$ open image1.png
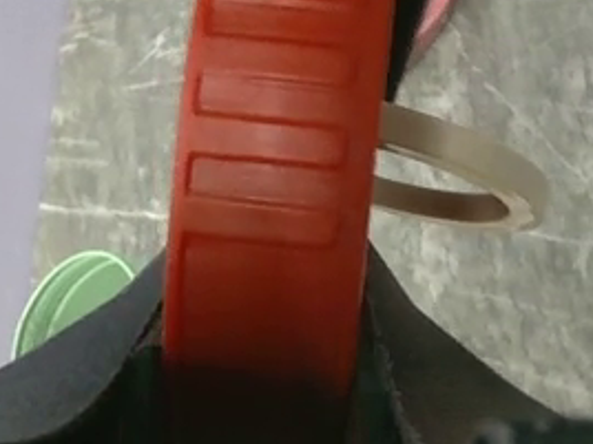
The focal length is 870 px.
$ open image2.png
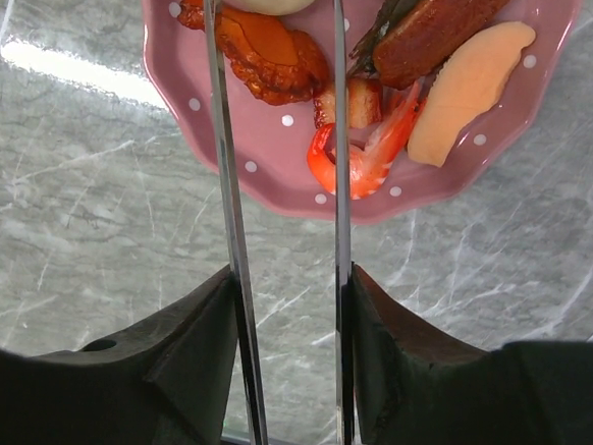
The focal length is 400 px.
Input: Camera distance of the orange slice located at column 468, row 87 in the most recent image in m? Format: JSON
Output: {"value_m": 0.191}
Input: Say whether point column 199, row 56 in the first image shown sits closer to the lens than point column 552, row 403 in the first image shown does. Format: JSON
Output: {"value": true}
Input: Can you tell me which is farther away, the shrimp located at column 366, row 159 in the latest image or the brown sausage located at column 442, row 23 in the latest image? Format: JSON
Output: {"value": "shrimp"}
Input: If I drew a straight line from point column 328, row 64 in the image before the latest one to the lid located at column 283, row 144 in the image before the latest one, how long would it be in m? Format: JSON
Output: {"value_m": 0.010}
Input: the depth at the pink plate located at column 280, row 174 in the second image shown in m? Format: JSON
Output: {"value_m": 0.233}
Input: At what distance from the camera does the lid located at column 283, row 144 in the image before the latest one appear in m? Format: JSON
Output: {"value_m": 0.089}
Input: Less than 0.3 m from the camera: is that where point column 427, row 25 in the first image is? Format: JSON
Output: {"value": false}
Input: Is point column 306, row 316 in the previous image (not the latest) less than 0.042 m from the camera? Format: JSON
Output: {"value": false}
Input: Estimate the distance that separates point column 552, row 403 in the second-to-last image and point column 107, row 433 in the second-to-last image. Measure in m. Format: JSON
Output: {"value_m": 0.411}
